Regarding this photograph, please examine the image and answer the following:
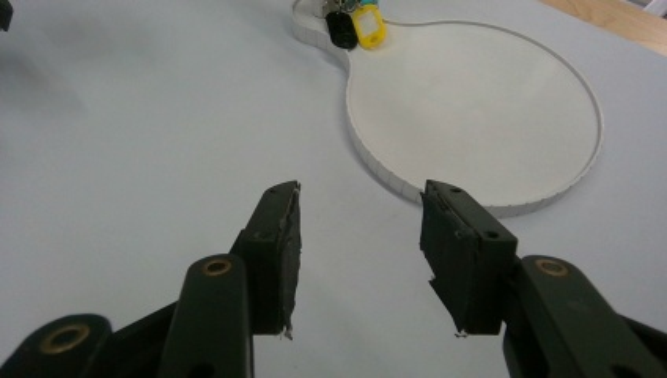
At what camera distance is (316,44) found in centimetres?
28.3

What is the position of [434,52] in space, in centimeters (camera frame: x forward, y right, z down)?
(26.0, 7.8, -10.4)

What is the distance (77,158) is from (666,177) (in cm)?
38.8

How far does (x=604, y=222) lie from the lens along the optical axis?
0.201 m

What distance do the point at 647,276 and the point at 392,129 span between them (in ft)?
0.532

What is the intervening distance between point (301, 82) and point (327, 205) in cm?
10.9

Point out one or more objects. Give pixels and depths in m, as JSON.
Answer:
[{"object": "yellow tag", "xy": [367, 16], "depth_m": 0.267}]

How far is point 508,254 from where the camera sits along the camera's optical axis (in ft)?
0.237

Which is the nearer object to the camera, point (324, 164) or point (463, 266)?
point (463, 266)

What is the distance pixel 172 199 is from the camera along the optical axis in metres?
0.218

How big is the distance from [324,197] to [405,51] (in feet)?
0.443

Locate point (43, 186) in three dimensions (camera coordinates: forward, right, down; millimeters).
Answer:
(226, -193, -1)

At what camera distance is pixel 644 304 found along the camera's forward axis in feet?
0.583

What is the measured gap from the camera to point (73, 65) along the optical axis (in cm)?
28.3

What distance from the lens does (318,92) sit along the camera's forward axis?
0.259 metres

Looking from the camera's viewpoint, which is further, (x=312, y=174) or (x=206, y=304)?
(x=312, y=174)

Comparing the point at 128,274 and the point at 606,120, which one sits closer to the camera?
the point at 128,274

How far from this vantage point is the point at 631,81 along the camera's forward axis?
25.5cm
